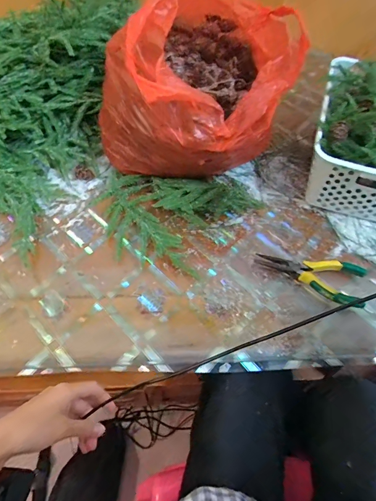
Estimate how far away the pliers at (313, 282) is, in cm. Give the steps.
Opposite edges: (255, 254), (359, 298)
Actual size parallel to the image plane: about 16.7 cm
Size in pixels = sqrt((359 - 255)^2 + (298 - 254)^2) = 113 px
Focal length: about 350 px
Depth = focal length * actual size / size in pixels = 350 * 16.7 / 113 = 51.7 cm
